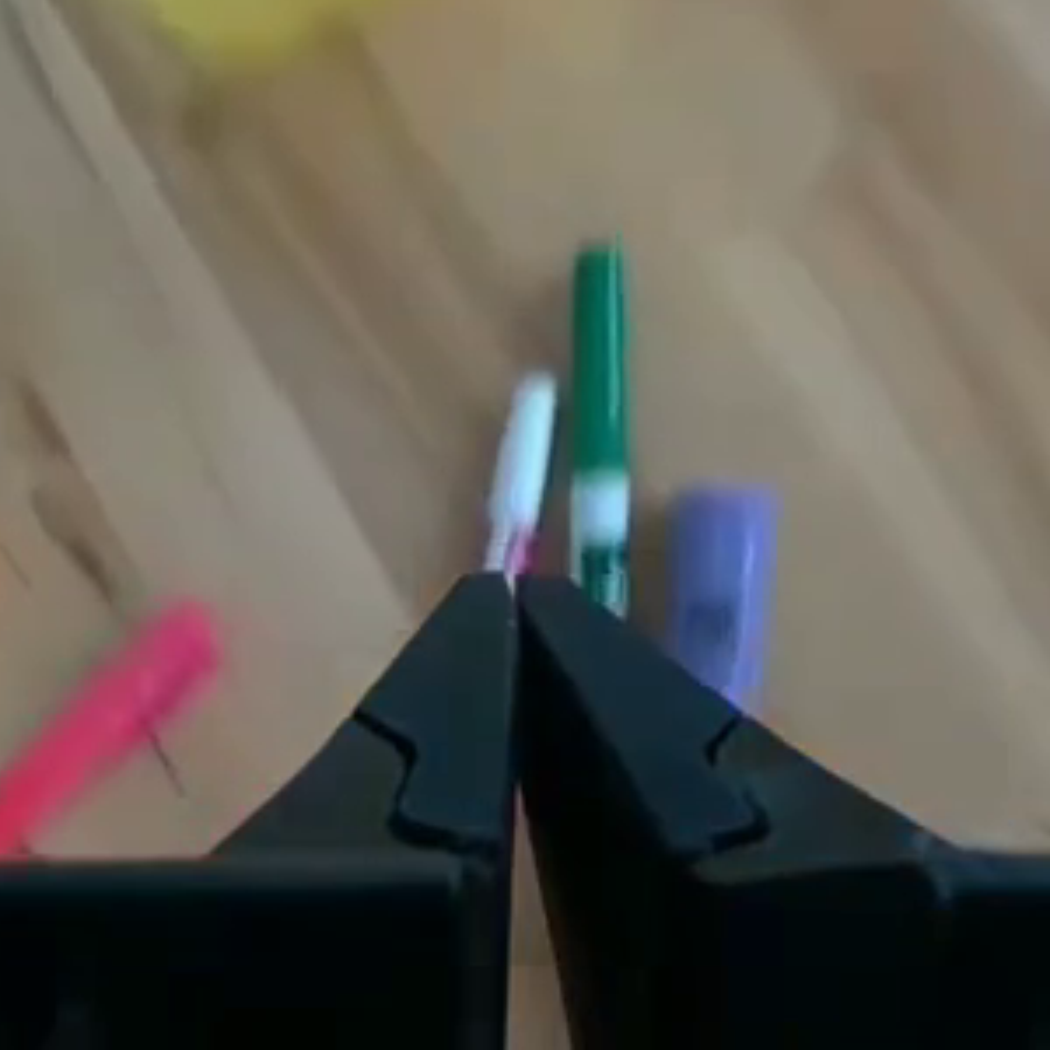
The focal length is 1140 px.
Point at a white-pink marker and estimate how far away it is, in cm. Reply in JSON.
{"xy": [523, 467], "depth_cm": 21.9}
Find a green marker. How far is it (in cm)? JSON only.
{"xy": [600, 421], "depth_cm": 21.8}
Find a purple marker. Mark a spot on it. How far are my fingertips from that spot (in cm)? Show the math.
Where the fingertips would meet: pixel (518, 619), depth ≈ 10.9 cm
Purple marker: pixel (715, 579), depth ≈ 20.8 cm
Forward = object depth - fingertip depth = 20.8 - 10.9 = 9.9 cm
Right of the fingertips ≈ 4.6 cm
Down from the fingertips ≈ 1.0 cm
Total distance = √(forward² + right² + down²) = √(9.9² + 4.6² + 1.0²) = 11.0 cm
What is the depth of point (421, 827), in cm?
6.1
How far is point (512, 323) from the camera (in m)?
0.23
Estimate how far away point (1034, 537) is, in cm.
21.4
